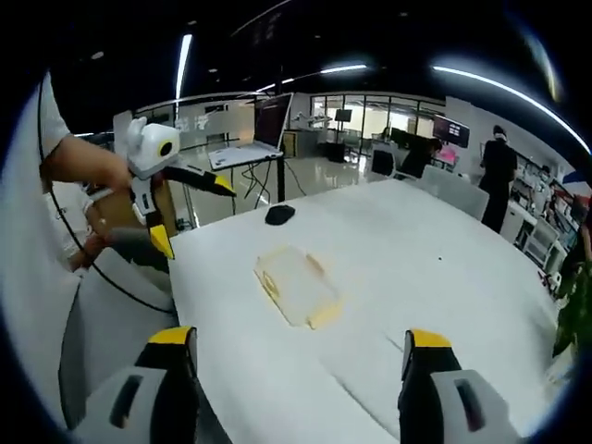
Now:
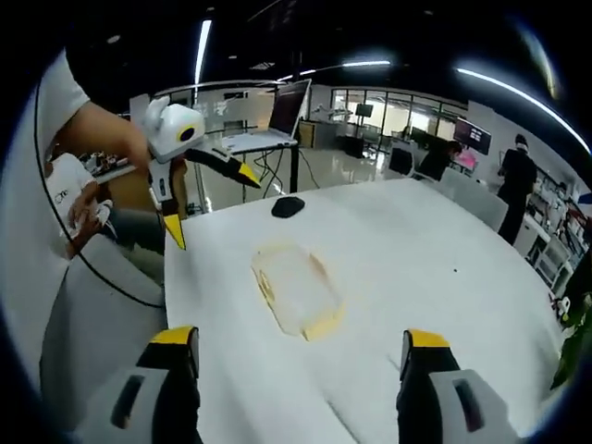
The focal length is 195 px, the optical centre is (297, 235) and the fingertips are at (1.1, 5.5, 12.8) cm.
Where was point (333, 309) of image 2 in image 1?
[333, 302]
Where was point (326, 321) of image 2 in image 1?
[327, 312]
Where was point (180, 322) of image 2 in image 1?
[187, 323]
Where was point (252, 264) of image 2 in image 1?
[255, 267]
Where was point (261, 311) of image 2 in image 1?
[266, 308]
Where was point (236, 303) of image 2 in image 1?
[244, 303]
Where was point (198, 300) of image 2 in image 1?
[207, 302]
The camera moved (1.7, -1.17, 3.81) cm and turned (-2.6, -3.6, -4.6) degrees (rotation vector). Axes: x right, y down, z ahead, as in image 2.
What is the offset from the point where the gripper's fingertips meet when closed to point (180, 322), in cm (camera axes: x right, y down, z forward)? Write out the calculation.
In image 1: (187, 323)
Lens distortion: too large to triangulate
Estimated depth ≈ 24.5 cm
Right of the camera ≈ -18.2 cm
Down from the camera ≈ 13.6 cm
Offset = (right, down, depth) − fingertips = (-18.2, 13.6, 24.5) − (1.1, 5.5, 12.8) = (-19.3, 8.1, 11.7) cm
If I closed now, would that point be between the fingertips? no
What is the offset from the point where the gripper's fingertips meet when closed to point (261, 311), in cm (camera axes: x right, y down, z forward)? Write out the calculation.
In image 1: (266, 308)
Lens distortion: small
Corrected for the turn = (266, 308) rotated by (2.6, 3.6, 4.6) degrees = (274, 295)
Disparity in y = 295 − 311 = -16 px
Pixels from centre = 295 − 235 = 60 px
Depth = (focal length × move down − pixels from centre × move ahead) ÷ disparity = (195 × (-1.17) − 60 × 3.81) ÷ (-16) = (-228.15 − 228.6) ÷ (-16) = -456.75 ÷ (-16) = 28.5 cm
Right of the camera ≈ -5.6 cm
Down from the camera ≈ 11.8 cm
Offset = (right, down, depth) − fingertips = (-5.6, 11.8, 28.5) − (1.1, 5.5, 12.8) = (-6.7, 6.3, 15.7) cm
If I closed now, would that point be between the fingertips? no
